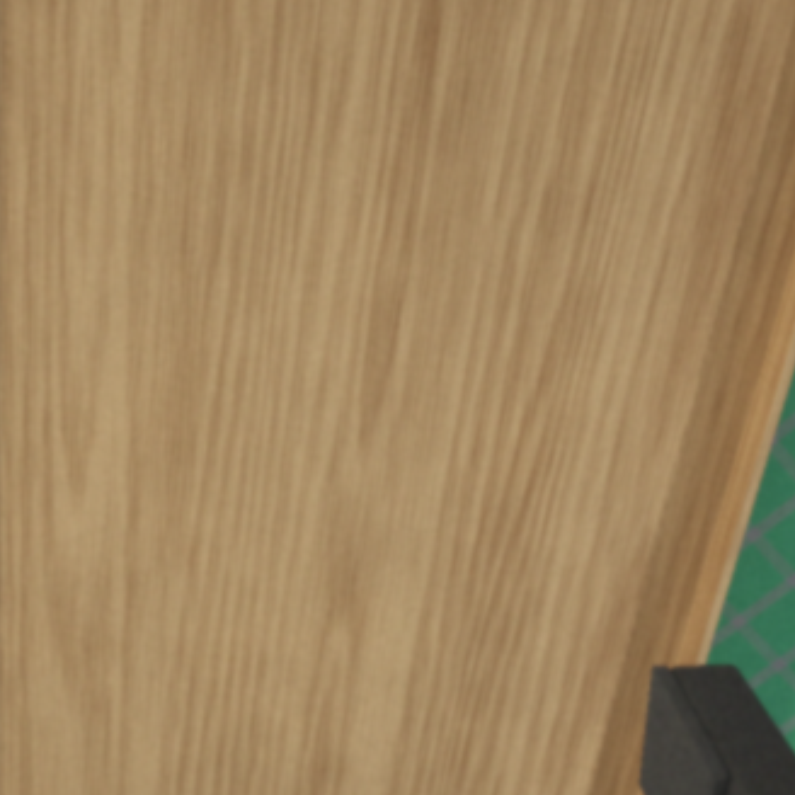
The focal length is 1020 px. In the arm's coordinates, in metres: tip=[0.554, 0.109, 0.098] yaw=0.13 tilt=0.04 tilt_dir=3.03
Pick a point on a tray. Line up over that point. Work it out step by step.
Tray: at (333, 408)
Spot straight below the gripper: (334, 447)
Gap right in the image ≈ 0.000 m
Gap up in the image ≈ 0.009 m
Image right, in the arm's axes = (cos(yaw), sin(yaw)) = (cos(0.13), sin(0.13)) = (0.992, 0.130)
Image up, in the arm's axes = (-sin(yaw), cos(yaw)) = (-0.130, 0.992)
Move = gap right × image right + gap up × image up = 0.000 × (0.992, 0.130) + 0.009 × (-0.130, 0.992) = (-0.001, 0.009) m
Target = tip + move = (0.554, 0.109) + (-0.001, 0.009) = (0.553, 0.118) m
Length of the move = √((-0.001)² + 0.009²) = 0.009 m
Already lined up (within 0.02 m)? 0.009 < 0.02, so yes
